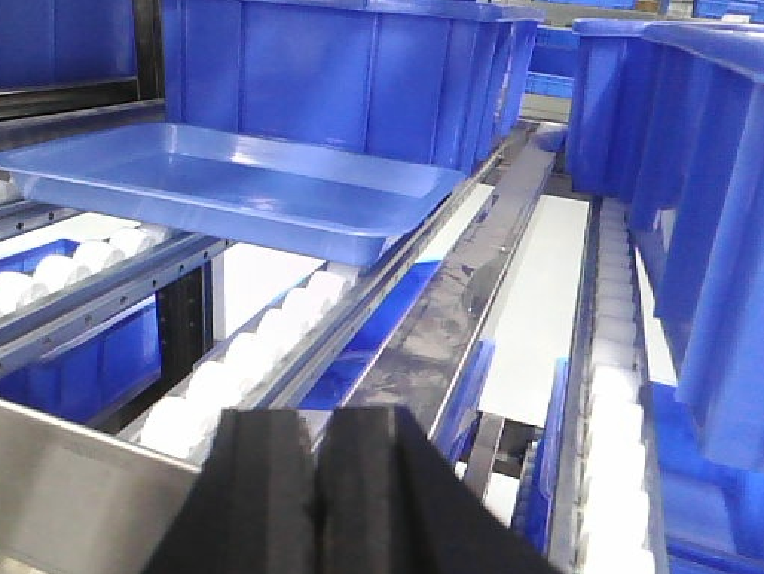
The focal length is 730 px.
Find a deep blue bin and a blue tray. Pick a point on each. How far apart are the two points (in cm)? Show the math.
Deep blue bin: at (321, 66), depth: about 70.8 cm
Blue tray: at (318, 201), depth: about 63.1 cm
Gap in the image plane: about 13.6 cm
Depth gap = 70.8 - 63.1 = 7.7 cm
Total distance = sqrt(gap in the image plane^2 + depth gap^2) = sqrt(13.6^2 + 7.7^2) = 15.6 cm
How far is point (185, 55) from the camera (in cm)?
75.6
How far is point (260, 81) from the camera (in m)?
0.733
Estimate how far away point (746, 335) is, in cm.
30.4
